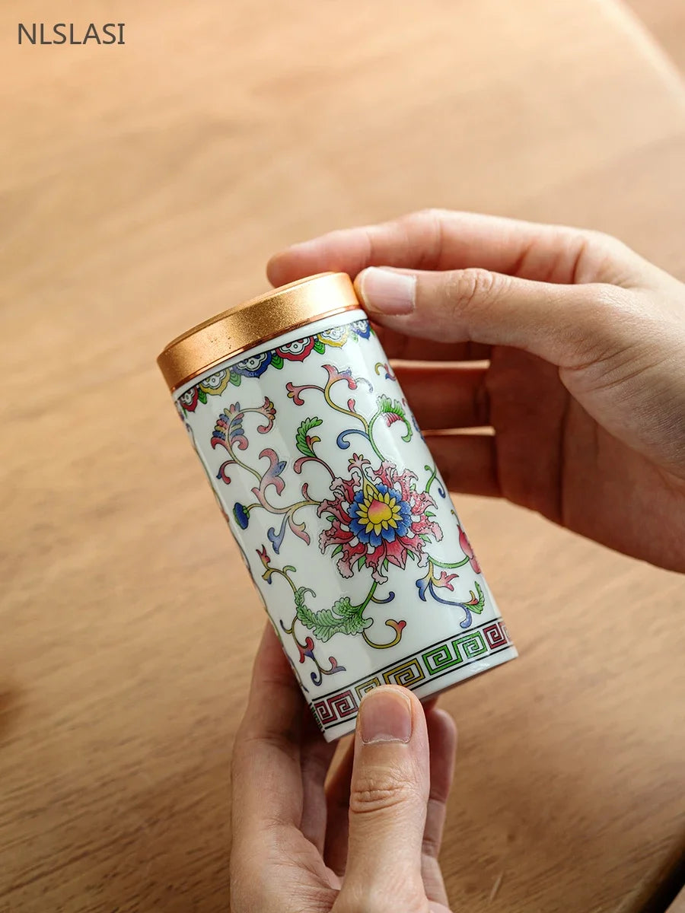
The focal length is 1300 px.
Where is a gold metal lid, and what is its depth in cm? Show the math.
Position in the image: (256, 324)
Edges: (159, 366), (351, 280)
Size in the image = √((351 - 159)² + (366 - 280)²) = 210 px
Actual size ≈ 4.8 cm
Depth = focal length × actual size / size in the image = 1300 × 4.8 / 210 = 29.7 cm
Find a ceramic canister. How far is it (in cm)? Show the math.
Position in the image: (333, 499)
Edges: (246, 306), (425, 697)
Size in the image = √((425 - 246)² + (697 - 306)²) = 430 px
Actual size ≈ 9.9 cm
Depth = focal length × actual size / size in the image = 1300 × 9.9 / 430 = 29.9 cm
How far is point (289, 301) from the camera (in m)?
0.298
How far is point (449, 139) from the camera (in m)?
0.416
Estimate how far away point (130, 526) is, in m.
0.369
